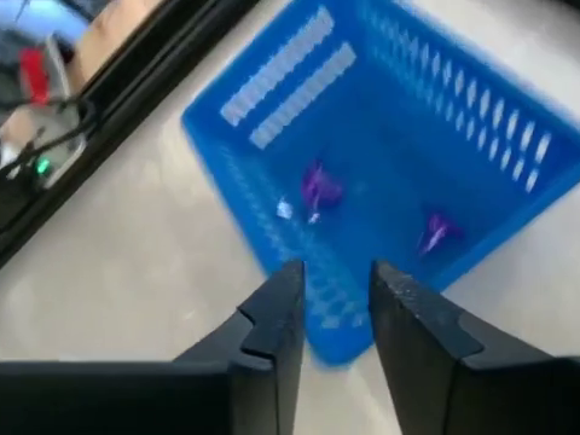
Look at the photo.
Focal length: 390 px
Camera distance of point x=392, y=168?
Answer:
Roughly 20.3 centimeters
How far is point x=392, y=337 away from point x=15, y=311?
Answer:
Roughly 36.3 centimeters
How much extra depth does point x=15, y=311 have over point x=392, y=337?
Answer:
Roughly 25.3 centimeters
